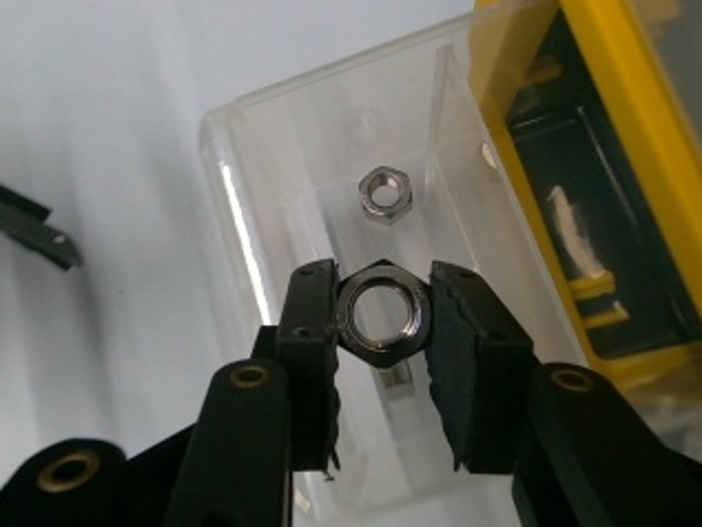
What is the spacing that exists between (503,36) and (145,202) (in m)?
0.187

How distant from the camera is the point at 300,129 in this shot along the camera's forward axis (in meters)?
0.162

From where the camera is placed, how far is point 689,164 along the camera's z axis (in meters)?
0.105

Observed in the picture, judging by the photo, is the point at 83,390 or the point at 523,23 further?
the point at 83,390

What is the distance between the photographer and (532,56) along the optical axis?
17.4 cm

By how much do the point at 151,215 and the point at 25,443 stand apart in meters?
0.128

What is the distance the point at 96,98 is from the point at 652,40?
265mm

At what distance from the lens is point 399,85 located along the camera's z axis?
0.161 meters

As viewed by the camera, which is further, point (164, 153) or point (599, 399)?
point (164, 153)

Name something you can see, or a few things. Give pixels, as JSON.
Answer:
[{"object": "clear plastic drawer", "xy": [246, 207]}, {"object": "large dark hexagonal metal nut", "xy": [382, 315]}]

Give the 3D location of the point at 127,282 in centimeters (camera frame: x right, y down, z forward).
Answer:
(-11.4, 1.0, 24.1)

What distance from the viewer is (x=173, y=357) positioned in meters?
0.232

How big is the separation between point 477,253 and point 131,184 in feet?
0.594

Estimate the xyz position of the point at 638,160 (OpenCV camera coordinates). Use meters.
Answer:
(0.066, -0.024, 0.112)

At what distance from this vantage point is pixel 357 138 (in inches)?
7.22

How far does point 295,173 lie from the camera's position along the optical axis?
0.632 ft

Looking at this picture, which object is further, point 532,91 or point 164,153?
point 164,153

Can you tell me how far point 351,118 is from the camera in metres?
0.169
